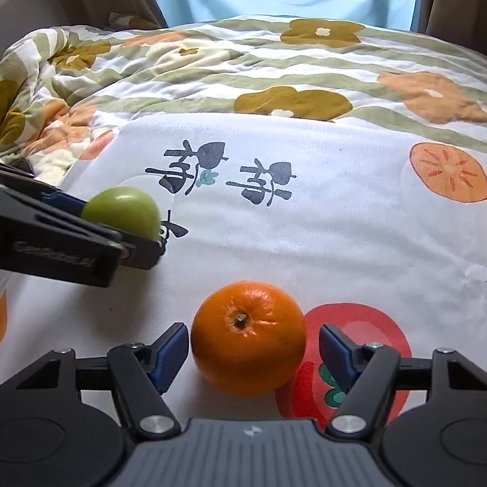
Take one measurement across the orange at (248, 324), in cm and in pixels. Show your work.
Real span ≈ 4.9 cm
Opposite edges: (248, 280), (248, 395)
Span in pixels = 395 - 280 = 115 px
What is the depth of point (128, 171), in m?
0.273
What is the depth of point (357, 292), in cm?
19.0
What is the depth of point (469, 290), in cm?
18.0
